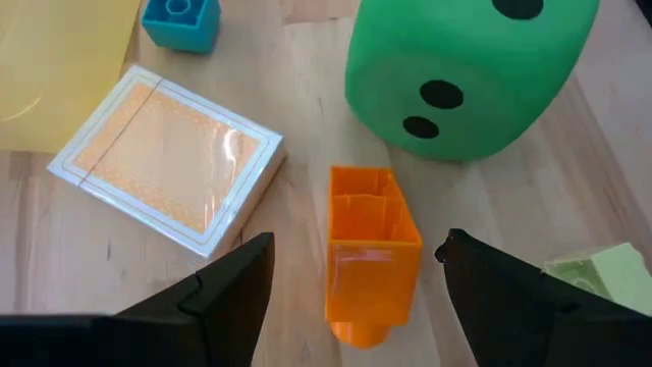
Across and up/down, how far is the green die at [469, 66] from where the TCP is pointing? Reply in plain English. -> It needs 37 millimeters to the right and 56 millimeters up.
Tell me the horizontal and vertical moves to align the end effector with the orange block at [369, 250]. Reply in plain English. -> Slide 3 millimeters to the right and 1 millimeter down.
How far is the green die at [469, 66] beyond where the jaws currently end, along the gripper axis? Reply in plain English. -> Around 22 millimeters forward.
